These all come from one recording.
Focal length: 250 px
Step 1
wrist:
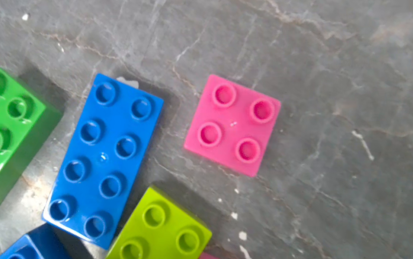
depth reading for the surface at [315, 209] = 13.1 centimeters
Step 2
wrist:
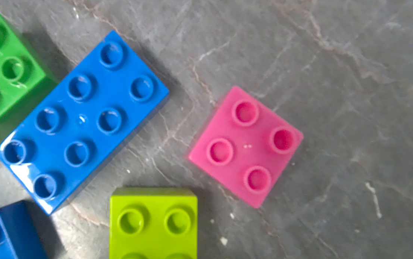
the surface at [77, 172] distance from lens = 8.5 centimeters
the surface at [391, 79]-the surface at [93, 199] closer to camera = the surface at [93, 199]
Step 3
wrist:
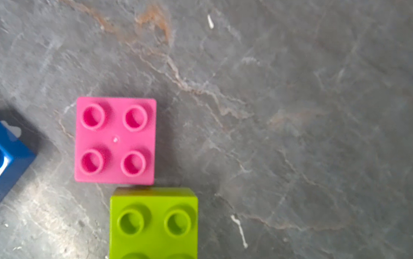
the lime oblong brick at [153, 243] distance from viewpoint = 8.4 centimeters
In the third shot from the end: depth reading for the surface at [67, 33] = 12.0 centimeters
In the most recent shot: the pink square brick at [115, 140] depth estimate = 9.3 centimeters
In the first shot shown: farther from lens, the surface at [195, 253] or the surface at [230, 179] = the surface at [230, 179]
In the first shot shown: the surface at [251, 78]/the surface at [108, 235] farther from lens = the surface at [251, 78]
